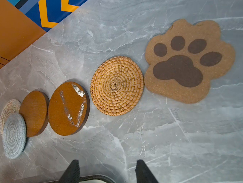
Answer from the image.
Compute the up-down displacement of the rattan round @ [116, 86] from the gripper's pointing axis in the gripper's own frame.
Estimate: 0.1 inches up.
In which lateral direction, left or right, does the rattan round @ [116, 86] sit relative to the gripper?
Easy: right.
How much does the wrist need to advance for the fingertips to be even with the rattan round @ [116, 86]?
5.8 inches forward.
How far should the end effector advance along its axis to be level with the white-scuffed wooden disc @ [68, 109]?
I'd say 6.2 inches.
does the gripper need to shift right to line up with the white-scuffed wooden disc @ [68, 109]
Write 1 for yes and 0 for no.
0
